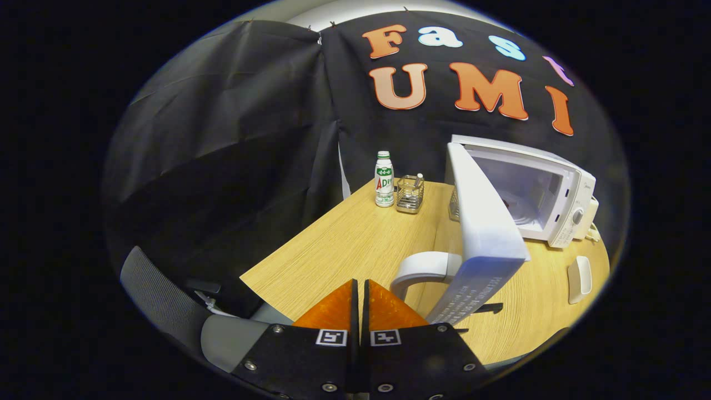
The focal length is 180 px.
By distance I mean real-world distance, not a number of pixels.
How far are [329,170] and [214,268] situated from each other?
2.786 feet

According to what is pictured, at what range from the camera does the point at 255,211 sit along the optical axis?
2.267 feet

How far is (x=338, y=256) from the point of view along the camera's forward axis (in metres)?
0.393

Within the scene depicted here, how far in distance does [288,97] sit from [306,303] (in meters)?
0.871

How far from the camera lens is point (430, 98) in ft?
2.093

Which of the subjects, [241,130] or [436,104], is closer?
[241,130]

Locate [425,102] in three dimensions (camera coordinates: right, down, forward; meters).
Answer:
(0.297, -0.551, 0.665)

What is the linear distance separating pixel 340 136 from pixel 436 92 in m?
0.629

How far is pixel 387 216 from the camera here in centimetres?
52.8

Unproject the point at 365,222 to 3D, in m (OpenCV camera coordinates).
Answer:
(0.012, 0.049, 0.513)

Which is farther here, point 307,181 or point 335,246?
point 307,181

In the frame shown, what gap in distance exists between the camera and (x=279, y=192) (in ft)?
2.570

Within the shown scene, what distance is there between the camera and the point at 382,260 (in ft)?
1.229

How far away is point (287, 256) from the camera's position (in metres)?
0.394

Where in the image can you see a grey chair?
(166, 305)

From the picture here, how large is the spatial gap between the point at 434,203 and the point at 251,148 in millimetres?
713

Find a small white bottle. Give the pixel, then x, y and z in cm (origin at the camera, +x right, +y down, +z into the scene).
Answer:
(384, 179), at (7.0, -9.8, 54.3)

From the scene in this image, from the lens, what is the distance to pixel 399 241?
1.405 feet

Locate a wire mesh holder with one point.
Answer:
(410, 194)

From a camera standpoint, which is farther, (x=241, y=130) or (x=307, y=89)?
(x=307, y=89)
